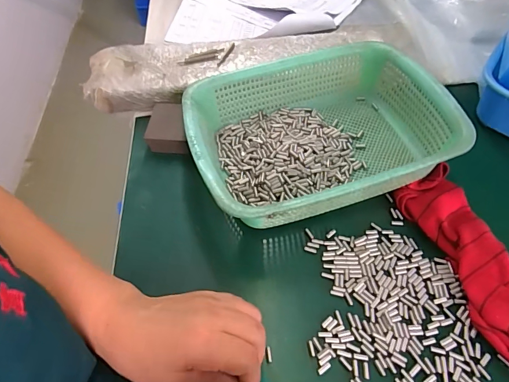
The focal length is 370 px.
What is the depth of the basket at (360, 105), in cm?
45.0
